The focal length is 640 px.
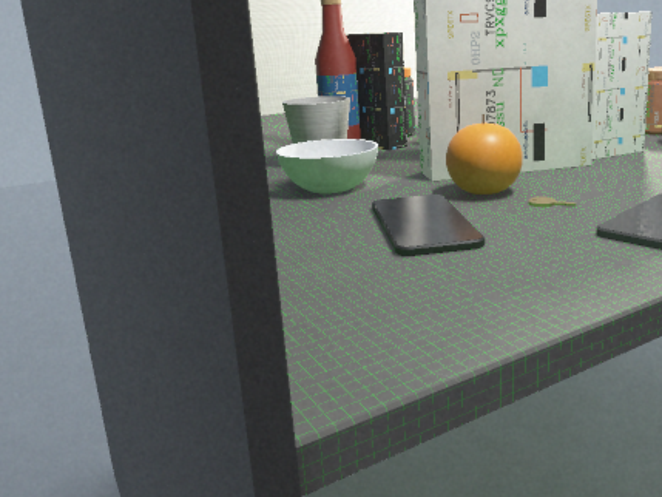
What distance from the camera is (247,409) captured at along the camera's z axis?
0.268 metres

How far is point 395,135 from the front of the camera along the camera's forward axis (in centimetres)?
94.6

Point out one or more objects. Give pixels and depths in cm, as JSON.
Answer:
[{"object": "box", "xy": [621, 84], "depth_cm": 77.1}, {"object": "bottle", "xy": [337, 60], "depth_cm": 90.5}, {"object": "bowl", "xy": [327, 170], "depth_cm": 68.5}, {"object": "cup", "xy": [317, 118], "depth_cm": 82.3}]

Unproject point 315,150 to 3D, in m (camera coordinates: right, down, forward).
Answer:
(-0.018, -0.121, 0.784)

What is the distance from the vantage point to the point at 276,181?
2.630 ft

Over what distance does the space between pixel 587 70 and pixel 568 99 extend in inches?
1.61

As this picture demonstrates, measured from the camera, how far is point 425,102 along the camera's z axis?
2.389 feet

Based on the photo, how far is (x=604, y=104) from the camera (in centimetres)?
77.1

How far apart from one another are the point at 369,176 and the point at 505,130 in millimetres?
203

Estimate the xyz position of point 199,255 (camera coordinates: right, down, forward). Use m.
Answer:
(-0.055, 0.002, 0.283)

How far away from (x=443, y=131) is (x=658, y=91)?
1.350 ft

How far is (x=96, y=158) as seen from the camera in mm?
577

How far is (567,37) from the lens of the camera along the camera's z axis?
0.705 m

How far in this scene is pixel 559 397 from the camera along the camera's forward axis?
1616 mm
